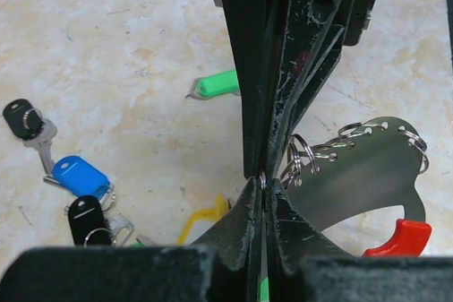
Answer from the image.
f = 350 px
### In standard image pixel coordinates, would the check x(the small green key at (x=206, y=88)) < x(the blue key at (x=72, y=171)) pass?
No

### When handing tools across in bottom-to-top image order, which of the small green key at (x=206, y=88) or the blue key at (x=72, y=171) passes over first?
The blue key

### If your eyes travel down the frame, which of the blue key at (x=72, y=171) or the small green key at (x=206, y=88) is the final one they meet?
The blue key

